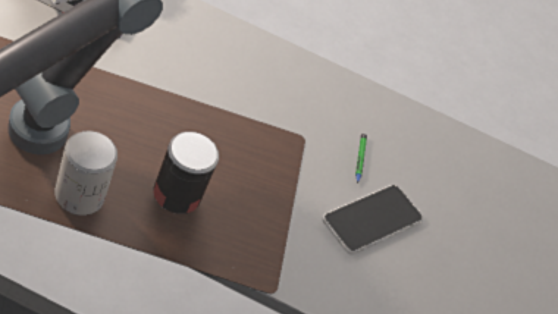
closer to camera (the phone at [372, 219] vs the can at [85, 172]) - The can.
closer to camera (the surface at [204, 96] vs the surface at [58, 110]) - The surface at [58, 110].
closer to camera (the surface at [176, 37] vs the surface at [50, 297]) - The surface at [176, 37].
